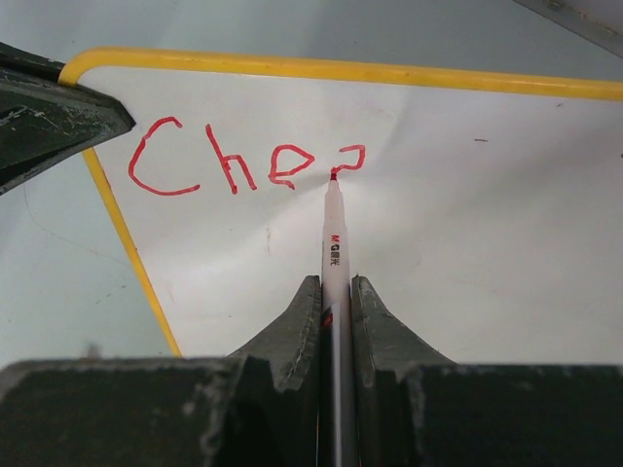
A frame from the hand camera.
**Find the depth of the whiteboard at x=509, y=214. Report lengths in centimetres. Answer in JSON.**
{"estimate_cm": 20.2}

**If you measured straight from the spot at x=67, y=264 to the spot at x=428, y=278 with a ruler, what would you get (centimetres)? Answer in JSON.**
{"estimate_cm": 32.7}

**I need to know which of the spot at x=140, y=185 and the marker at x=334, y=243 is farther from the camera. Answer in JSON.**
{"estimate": "spot at x=140, y=185"}

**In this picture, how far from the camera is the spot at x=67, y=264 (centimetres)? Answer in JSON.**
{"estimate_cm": 39.3}

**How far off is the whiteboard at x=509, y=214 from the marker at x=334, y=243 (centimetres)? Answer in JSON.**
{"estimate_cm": 10.2}

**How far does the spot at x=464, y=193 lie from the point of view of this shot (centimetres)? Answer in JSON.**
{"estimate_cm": 19.5}

